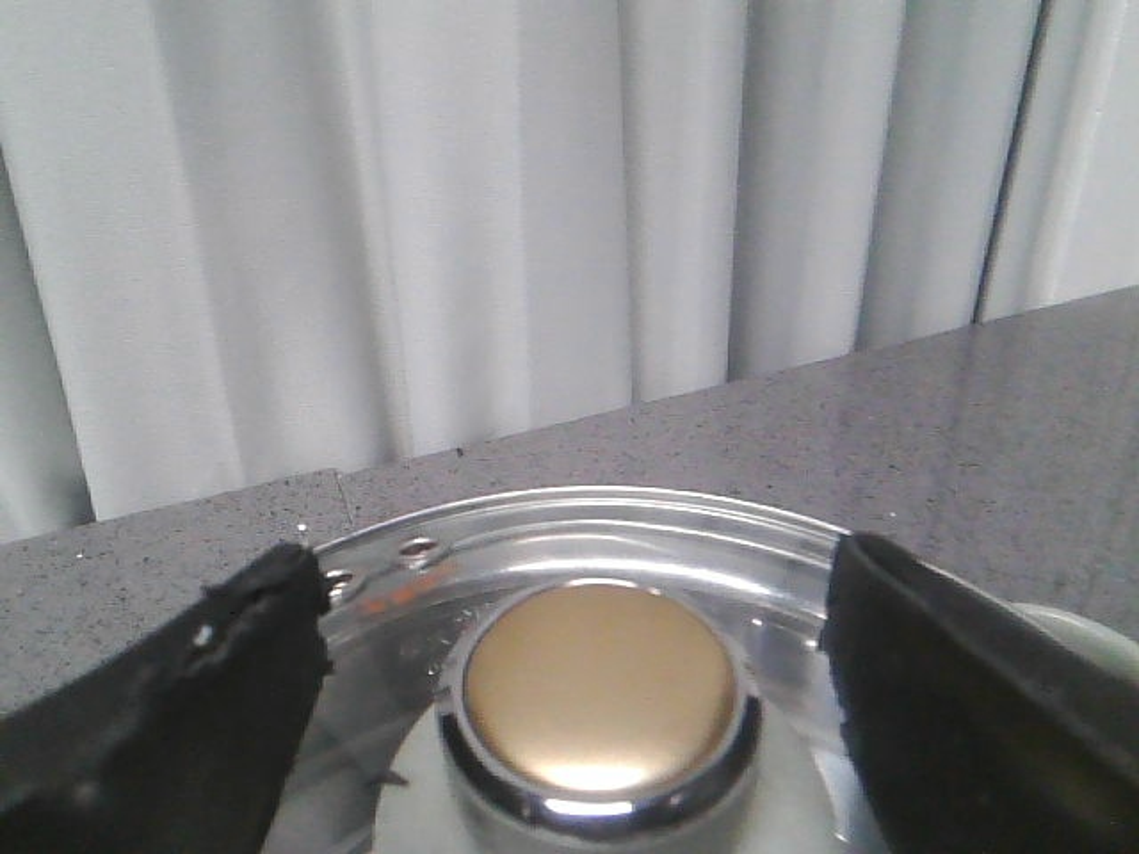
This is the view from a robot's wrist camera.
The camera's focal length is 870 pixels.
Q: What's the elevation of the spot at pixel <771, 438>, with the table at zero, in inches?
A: 0.0
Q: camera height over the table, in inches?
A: 11.5
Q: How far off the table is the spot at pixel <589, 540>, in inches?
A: 5.3
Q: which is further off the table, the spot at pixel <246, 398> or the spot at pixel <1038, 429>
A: spot at pixel <246, 398>
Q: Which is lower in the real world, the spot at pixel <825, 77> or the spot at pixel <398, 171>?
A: spot at pixel <398, 171>
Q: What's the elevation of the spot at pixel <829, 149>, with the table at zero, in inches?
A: 6.0
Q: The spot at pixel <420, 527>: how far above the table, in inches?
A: 5.6
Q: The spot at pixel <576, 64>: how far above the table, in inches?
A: 8.7
